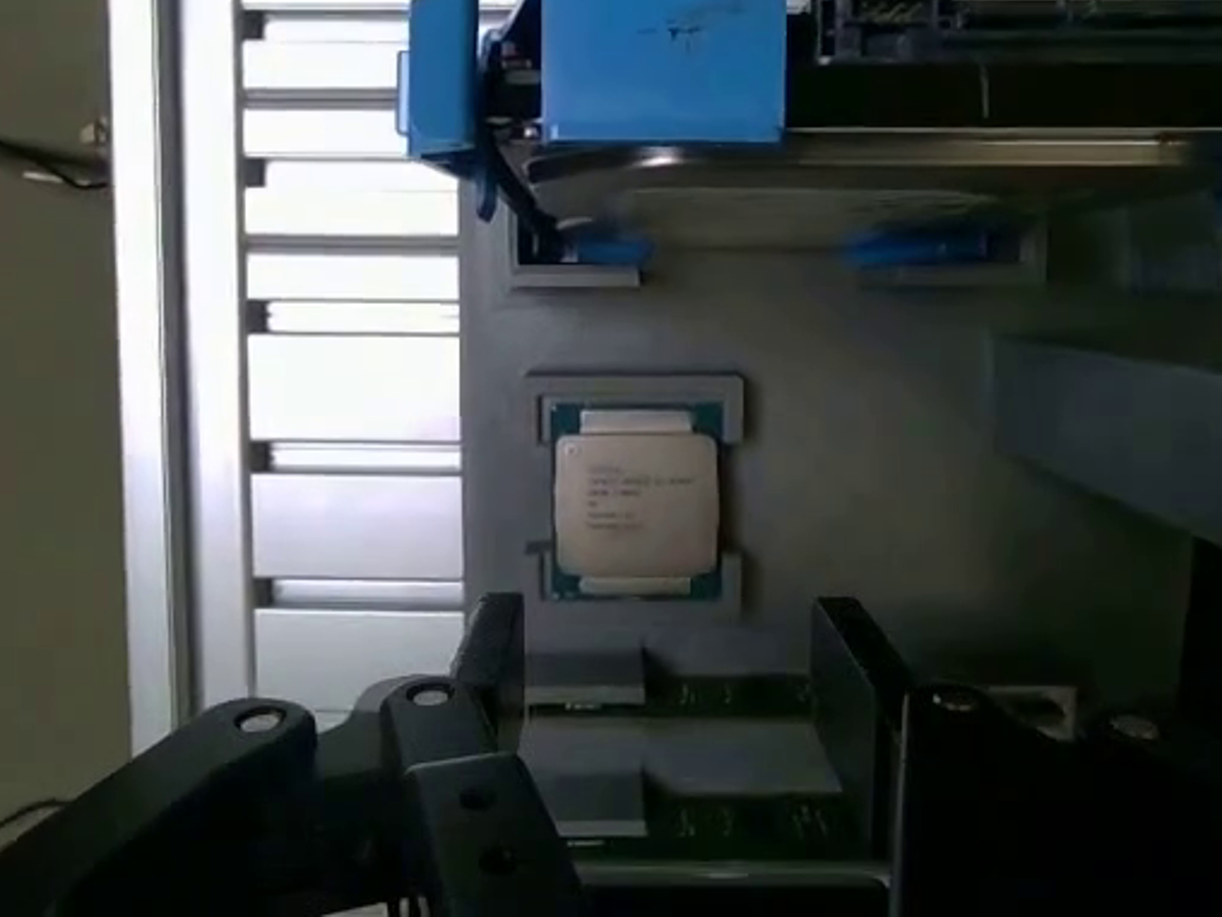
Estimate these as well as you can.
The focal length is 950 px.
(1) At a 66 millimetres opening, is the cpu near (638,504) too wide for the gripper fingers? Return a boolean.
Solution: false
(2) If the robot picked up the cpu near (638,504), would it need to carry it left or right to reach the fixture near (857,463)?
Solution: right
(3) Which direction, right or left, would a robot push the blue bracket near (667,51) to get it to the fixture near (857,463)?
Solution: right
(4) Relative to where the blue bracket near (667,51) is, is the fixture near (857,463) farther from the lens or closer to it?
Solution: farther
(5) which direction in depth does the cpu near (638,504) travel to get to the blue bracket near (667,51): farther from the camera or closer to it?
Solution: closer
(6) Measured from the fixture near (857,463), is the blue bracket near (667,51) up or down in the camera frame?
Solution: up
(7) Regarding the picture, is the blue bracket near (667,51) down or up from the cpu near (638,504)?
Solution: up
